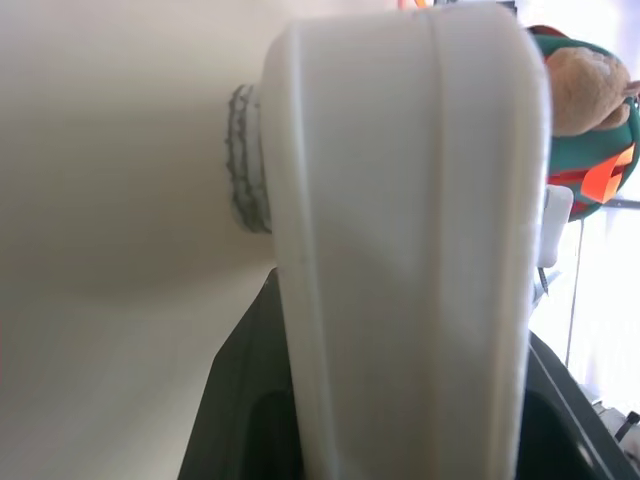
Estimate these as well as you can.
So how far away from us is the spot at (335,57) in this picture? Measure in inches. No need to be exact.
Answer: About 2 in from the camera.
